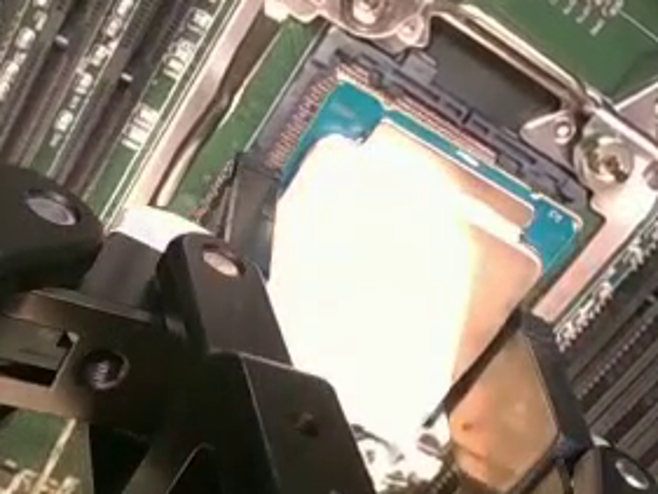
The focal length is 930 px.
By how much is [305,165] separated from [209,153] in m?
0.017

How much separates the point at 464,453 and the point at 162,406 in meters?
0.060

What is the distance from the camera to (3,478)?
0.179 metres

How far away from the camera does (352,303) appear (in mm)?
150

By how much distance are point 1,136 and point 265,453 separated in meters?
0.086

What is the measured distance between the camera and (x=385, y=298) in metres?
0.151

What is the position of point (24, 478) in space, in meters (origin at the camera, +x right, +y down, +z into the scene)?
(-0.059, 0.045, 0.179)

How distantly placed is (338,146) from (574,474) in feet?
0.192

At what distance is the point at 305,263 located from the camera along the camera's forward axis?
0.482 feet

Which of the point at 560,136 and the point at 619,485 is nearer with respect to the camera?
the point at 619,485

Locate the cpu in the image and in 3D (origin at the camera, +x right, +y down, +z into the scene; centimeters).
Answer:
[380, 284], at (0.8, 0.6, 15.0)

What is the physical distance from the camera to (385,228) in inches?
5.77

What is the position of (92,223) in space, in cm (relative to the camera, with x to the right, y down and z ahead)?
(-2.7, -0.3, 10.7)

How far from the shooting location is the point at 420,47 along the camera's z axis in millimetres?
141

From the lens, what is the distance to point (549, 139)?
149mm

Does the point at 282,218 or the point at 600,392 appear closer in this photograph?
the point at 282,218

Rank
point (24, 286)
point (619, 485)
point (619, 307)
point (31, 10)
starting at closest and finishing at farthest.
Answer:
point (24, 286) → point (619, 485) → point (31, 10) → point (619, 307)

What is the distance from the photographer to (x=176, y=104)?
0.144 metres
